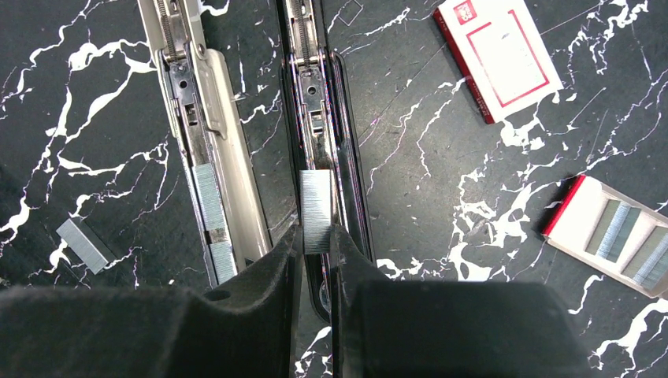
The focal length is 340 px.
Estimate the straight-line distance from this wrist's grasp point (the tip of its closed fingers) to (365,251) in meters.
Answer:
0.050

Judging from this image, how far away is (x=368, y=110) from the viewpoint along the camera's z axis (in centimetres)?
19.3

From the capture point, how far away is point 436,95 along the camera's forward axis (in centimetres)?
19.0

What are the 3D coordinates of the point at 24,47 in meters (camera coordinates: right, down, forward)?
(-0.184, -0.086, 0.201)

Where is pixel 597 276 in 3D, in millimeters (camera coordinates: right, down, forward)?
(151, 49, 194)

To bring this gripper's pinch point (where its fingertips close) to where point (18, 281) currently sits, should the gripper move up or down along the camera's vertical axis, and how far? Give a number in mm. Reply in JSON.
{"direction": "down", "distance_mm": 40}

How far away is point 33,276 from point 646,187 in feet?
1.220

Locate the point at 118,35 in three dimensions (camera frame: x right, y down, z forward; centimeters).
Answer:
(-12.6, -9.1, 19.7)

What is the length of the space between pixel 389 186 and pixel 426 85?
0.060 m

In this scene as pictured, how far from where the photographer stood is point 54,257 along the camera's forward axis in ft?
0.702

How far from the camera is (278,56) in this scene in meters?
0.193

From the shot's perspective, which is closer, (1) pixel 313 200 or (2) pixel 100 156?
(1) pixel 313 200

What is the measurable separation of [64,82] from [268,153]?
131 millimetres

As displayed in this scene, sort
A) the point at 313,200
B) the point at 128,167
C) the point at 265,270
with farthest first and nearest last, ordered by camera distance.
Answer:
the point at 128,167 → the point at 313,200 → the point at 265,270

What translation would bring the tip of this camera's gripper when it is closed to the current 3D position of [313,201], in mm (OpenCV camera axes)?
(-1, -14, 0)

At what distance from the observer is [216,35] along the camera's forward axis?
194 millimetres

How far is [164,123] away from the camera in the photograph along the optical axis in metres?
0.201

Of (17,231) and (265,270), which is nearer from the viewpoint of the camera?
(265,270)

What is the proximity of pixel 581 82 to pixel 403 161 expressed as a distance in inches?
4.14

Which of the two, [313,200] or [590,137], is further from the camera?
[590,137]

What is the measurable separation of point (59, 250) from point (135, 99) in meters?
0.108

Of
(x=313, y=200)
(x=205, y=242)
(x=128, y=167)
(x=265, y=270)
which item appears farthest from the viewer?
(x=128, y=167)

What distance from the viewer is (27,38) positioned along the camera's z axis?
7.90 inches

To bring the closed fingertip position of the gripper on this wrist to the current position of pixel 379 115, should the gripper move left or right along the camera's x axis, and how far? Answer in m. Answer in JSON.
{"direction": "right", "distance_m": 0.033}

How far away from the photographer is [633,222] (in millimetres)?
182

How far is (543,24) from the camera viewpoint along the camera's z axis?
182 millimetres

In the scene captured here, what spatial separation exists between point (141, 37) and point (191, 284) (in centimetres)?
15.0
